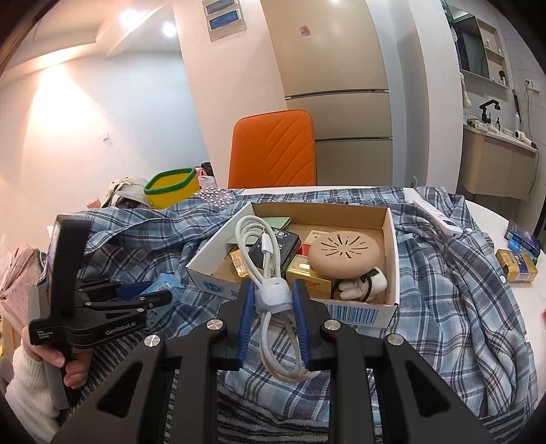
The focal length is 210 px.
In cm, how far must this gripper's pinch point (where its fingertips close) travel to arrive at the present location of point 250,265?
2.1

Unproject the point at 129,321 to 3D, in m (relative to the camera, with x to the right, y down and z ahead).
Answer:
(-0.125, 0.080, 0.138)

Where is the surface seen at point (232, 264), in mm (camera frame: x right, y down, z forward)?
(-59, 49, 299)

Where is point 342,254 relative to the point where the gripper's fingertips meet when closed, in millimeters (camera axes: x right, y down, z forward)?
(73, -11, 84)

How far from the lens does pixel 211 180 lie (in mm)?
2480

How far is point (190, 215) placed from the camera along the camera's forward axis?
1.280 feet

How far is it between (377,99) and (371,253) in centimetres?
93.4

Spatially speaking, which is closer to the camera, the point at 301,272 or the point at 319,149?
the point at 301,272

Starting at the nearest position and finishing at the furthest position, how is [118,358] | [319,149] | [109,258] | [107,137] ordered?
[118,358], [109,258], [319,149], [107,137]

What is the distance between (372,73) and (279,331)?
3.492 ft

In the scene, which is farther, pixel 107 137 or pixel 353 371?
pixel 107 137

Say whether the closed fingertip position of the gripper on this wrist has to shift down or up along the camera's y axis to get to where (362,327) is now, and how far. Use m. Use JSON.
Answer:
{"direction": "down", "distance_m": 0.061}

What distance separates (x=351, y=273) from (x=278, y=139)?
1.822ft

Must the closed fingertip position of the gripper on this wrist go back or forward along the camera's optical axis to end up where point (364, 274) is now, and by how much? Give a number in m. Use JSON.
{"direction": "forward", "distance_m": 0.072}

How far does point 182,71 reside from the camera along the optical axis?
95.17 inches

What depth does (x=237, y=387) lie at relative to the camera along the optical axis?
0.494 ft

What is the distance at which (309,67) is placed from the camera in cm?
76.1

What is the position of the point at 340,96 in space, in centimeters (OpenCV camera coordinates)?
(32.1, -63.5, 80.7)

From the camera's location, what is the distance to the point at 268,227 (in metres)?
0.150

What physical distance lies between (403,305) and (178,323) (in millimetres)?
261

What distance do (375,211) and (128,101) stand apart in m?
3.034

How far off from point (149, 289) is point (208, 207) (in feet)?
0.812

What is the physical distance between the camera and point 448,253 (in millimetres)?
207

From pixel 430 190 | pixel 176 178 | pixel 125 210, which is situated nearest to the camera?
pixel 125 210

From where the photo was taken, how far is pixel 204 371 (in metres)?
0.051

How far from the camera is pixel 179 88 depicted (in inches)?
98.04
